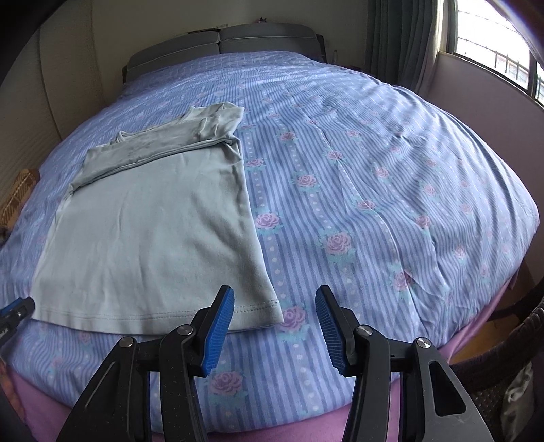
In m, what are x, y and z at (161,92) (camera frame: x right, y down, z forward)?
(-0.415, -0.518, 0.552)

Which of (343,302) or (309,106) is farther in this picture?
(309,106)

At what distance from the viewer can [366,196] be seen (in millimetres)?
209

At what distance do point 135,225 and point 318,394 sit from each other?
0.723 ft

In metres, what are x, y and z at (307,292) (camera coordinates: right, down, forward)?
(0.024, 0.042, 0.147)

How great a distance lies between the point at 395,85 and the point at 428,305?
217.9cm

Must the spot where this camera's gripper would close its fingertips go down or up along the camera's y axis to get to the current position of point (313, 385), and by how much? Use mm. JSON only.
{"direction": "down", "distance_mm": 61}

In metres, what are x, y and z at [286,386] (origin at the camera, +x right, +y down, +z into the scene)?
(0.007, 0.097, 0.108)

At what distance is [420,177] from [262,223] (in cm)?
21.7

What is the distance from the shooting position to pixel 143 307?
14.0cm

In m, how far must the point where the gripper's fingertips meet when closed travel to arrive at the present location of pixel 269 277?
0.024

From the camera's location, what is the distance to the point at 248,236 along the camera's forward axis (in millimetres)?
169

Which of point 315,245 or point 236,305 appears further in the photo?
point 315,245

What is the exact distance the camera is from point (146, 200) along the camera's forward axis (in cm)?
20.2

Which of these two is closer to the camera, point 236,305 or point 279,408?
point 279,408

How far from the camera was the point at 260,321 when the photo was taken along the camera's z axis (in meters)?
0.134

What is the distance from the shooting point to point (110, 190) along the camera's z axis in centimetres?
21.8

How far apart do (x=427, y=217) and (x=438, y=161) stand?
0.150 meters

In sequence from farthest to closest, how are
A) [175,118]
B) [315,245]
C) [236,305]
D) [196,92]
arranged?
[196,92], [175,118], [315,245], [236,305]

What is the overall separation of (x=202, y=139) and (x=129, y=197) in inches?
4.96

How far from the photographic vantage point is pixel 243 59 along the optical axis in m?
1.026

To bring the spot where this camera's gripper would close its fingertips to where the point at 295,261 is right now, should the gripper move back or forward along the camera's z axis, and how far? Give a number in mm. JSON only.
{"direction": "forward", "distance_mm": 31}

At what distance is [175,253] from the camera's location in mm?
166

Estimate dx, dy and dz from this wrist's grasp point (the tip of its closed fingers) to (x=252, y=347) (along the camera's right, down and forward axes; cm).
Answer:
(-1.6, 4.0, -0.3)

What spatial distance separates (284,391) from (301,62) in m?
1.548

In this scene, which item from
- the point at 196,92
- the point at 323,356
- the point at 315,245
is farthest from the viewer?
the point at 196,92

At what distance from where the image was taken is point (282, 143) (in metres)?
0.257
